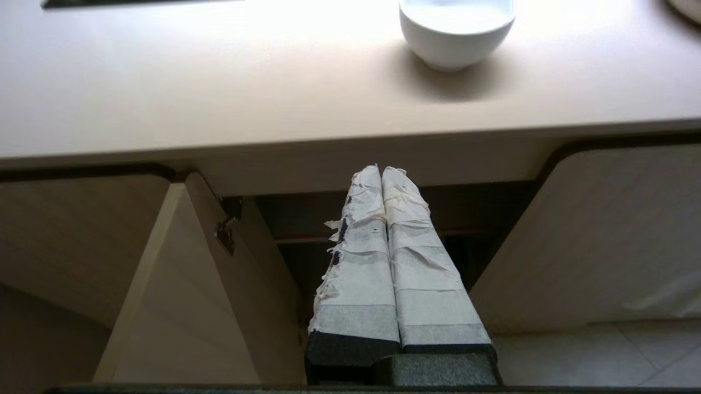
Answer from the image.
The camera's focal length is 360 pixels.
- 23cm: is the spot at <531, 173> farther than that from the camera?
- yes
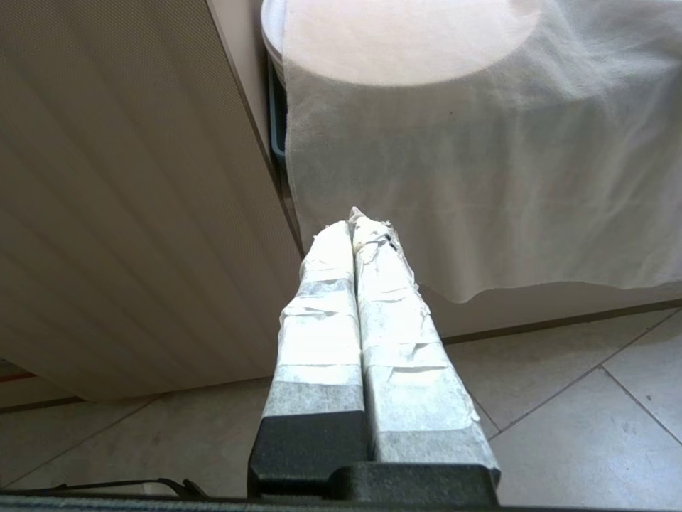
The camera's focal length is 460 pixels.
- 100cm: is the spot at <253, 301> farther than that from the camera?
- no
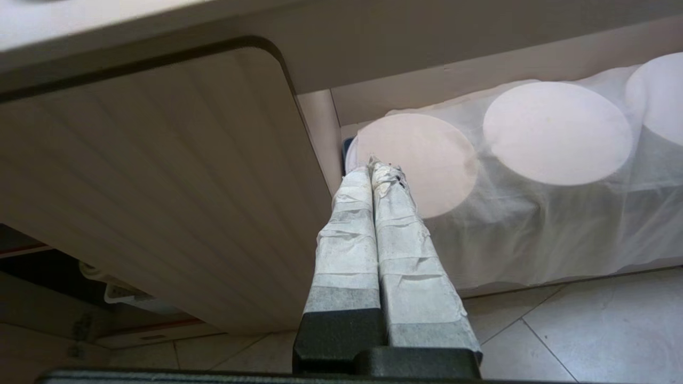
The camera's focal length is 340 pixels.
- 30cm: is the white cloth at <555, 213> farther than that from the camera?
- yes
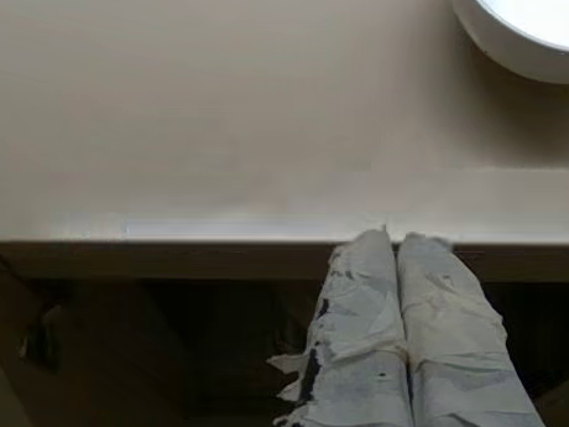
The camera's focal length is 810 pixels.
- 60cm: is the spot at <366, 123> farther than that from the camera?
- no
